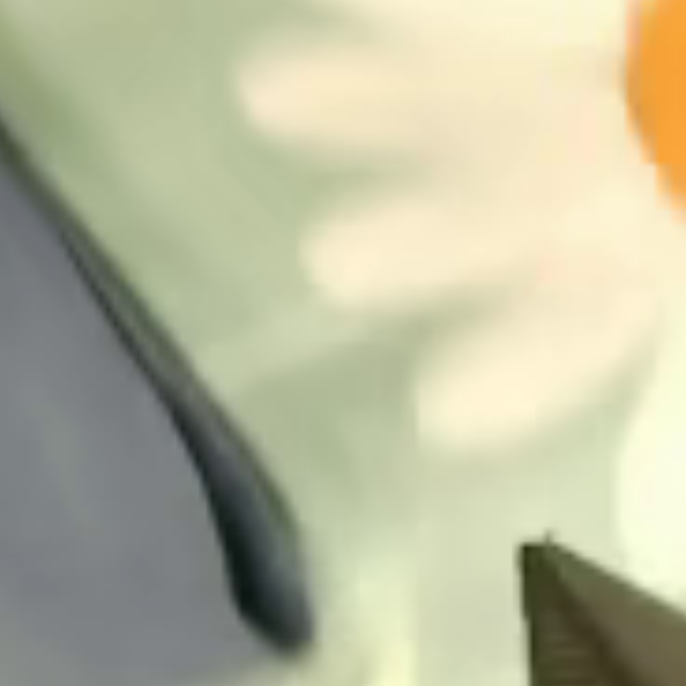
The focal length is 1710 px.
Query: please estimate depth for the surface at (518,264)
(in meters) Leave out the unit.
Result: 0.199
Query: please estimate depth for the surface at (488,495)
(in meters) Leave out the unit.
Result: 0.215
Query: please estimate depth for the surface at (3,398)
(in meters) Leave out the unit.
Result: 0.237
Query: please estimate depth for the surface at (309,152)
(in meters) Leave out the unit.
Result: 0.202
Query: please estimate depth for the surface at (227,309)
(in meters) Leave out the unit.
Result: 0.217
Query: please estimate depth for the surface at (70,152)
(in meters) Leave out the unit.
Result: 0.215
